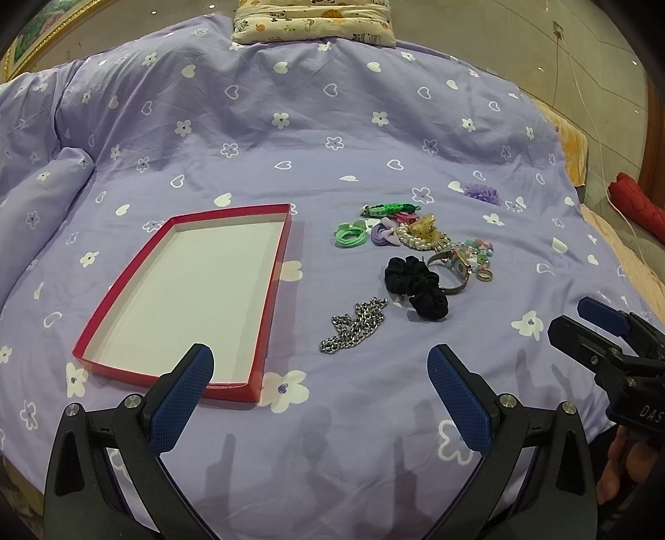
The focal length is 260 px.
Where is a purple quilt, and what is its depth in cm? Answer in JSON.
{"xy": [185, 119], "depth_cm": 47.2}
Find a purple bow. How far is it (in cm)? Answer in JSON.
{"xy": [384, 233], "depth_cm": 33.0}
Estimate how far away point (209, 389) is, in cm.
15.1
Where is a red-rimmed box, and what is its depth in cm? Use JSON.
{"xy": [204, 278], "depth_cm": 29.0}
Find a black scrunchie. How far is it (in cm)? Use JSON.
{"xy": [410, 276], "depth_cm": 24.5}
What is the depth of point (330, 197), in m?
0.425
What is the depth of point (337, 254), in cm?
31.7
